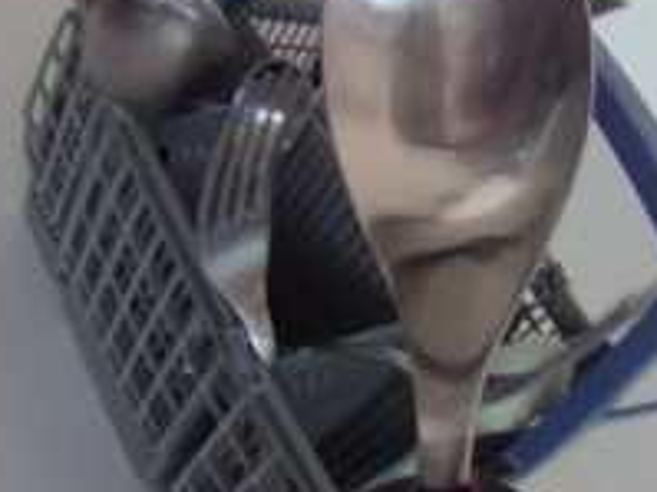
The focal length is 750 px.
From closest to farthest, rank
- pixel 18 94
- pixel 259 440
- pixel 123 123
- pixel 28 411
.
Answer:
pixel 259 440 → pixel 123 123 → pixel 28 411 → pixel 18 94

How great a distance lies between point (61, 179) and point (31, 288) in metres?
0.061

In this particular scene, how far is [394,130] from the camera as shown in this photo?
0.097 m

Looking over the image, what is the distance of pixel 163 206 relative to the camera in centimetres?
22.2

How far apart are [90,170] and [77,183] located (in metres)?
0.015

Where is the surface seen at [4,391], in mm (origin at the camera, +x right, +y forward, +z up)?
(-132, 280, -56)

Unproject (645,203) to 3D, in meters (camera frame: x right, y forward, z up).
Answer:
(0.077, 0.172, 0.011)

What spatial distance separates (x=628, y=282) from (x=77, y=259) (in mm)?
440

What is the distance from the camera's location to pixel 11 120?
367mm

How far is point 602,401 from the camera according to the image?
19.5cm

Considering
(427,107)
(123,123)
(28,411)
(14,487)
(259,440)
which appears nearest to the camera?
(427,107)

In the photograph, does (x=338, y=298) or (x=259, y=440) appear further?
(x=338, y=298)

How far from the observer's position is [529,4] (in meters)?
0.090

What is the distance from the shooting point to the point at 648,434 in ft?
1.496

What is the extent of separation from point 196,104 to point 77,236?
9.4 centimetres

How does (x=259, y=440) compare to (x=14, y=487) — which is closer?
(x=259, y=440)

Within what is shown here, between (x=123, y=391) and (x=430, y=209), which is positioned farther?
(x=123, y=391)

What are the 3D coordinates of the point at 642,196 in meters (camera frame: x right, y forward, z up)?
(0.076, 0.172, 0.013)

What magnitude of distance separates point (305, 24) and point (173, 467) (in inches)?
8.01

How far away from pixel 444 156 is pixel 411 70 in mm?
12

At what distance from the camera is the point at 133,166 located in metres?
0.231

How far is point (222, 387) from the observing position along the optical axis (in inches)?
8.33

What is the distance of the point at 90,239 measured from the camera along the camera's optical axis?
0.261m
